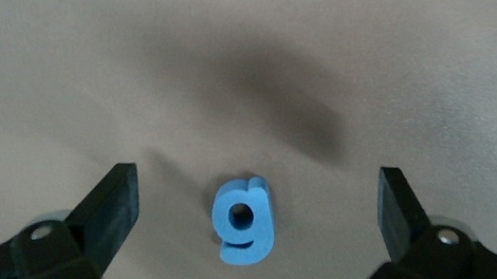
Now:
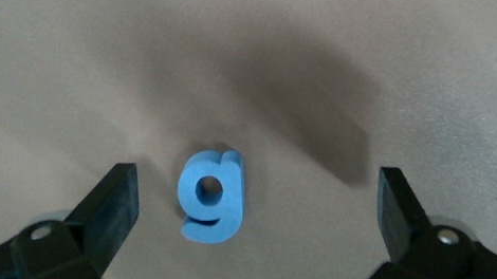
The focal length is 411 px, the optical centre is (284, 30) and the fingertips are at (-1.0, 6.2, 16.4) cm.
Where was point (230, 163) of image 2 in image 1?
[257, 189]
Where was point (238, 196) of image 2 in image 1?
[267, 218]
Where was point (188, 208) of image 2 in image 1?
[224, 234]
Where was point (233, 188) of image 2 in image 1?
[262, 212]
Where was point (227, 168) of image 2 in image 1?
[255, 194]
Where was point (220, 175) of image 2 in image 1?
[249, 202]
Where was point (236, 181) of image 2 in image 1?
[264, 205]
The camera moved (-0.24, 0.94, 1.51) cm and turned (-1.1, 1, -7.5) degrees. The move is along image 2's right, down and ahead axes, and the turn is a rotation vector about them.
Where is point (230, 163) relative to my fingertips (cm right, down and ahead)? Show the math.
In image 1: (257, 189)
Lens distortion: small
Corrected for the turn = (257, 189) rotated by (1.1, -1, 7.5) degrees = (230, 175)
Parallax in y = 175 - 163 = 12 px
Pixels from centre = 175 - 30 = 145 px
Depth = (focal length * move down - pixels from centre * move ahead) / parallax = (411 * 0.94 - 145 * 1.51) / 12 = (386.34 - 218.95) / 12 = 167.39 / 12 = 13.9 cm
Right of the camera = (x - centre x) * depth / focal length = (230 - 284) * 13.9 / 411 = -1.8 cm
Down from the camera = (y - centre y) * depth / focal length = (163 - 30) * 13.9 / 411 = 4.5 cm
From the fingertips = (right, down, depth) - fingertips = (-1.8, 4.5, 13.9) - (-1.0, 6.2, 16.4) = (-0.8, -1.7, -2.5) cm
If I closed now, would that point be between the fingertips? no
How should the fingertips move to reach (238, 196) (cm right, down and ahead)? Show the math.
In image 1: (267, 218)
Lens distortion: small
Corrected for the turn = (267, 218) rotated by (1.1, -1, 7.5) degrees = (236, 205)
Parallax in y = 205 - 196 = 9 px, too small to triangulate
Estimated depth ≈ 14.6 cm
Right of the camera = (x - centre x) * depth / focal length = (238 - 284) * 14.6 / 411 = -1.6 cm
Down from the camera = (y - centre y) * depth / focal length = (196 - 30) * 14.6 / 411 = 5.9 cm
From the fingertips = (right, down, depth) - fingertips = (-1.6, 5.9, 14.6) - (-1.0, 6.2, 16.4) = (-0.6, -0.3, -1.8) cm
If I closed now, would that point be between the fingertips? yes
